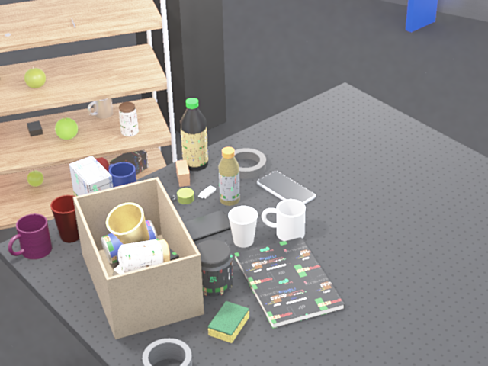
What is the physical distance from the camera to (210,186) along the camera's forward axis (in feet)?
7.804

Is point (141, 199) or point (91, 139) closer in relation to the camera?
point (141, 199)

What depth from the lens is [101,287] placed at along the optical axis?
197.9cm

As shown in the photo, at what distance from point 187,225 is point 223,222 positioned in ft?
0.289

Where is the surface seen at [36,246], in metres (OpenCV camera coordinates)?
(-0.484, 0.149, 2.147)

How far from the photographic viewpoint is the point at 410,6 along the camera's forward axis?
4422mm

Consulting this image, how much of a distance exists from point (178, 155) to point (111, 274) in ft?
5.193

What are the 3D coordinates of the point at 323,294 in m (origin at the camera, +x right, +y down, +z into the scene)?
(0.176, 0.247, 2.032)

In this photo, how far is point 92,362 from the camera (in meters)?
2.777

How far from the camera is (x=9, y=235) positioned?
3274 mm

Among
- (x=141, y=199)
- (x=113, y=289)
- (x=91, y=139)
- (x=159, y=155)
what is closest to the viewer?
(x=113, y=289)

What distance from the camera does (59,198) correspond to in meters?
2.200

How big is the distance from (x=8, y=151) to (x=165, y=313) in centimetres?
151.5

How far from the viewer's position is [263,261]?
212.7 cm

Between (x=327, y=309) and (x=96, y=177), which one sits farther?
(x=96, y=177)

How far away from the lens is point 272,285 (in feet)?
6.755

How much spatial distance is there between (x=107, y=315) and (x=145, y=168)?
1.609 meters
